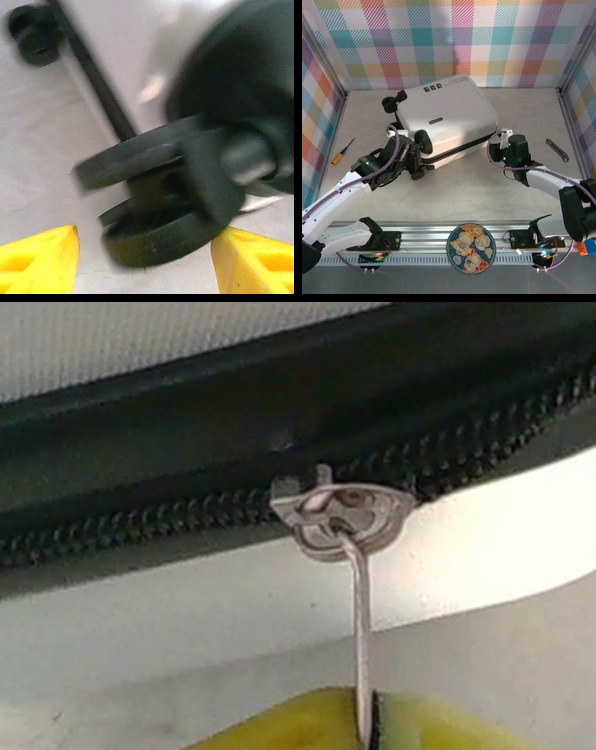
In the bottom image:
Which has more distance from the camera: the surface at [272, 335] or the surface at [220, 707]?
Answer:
The surface at [220, 707] is farther.
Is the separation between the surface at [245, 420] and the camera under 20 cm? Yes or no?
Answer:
yes
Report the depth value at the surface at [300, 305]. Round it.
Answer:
8 cm or so.
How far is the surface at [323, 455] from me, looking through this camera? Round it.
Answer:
9 cm from the camera.
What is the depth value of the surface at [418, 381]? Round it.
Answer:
9 cm, roughly.
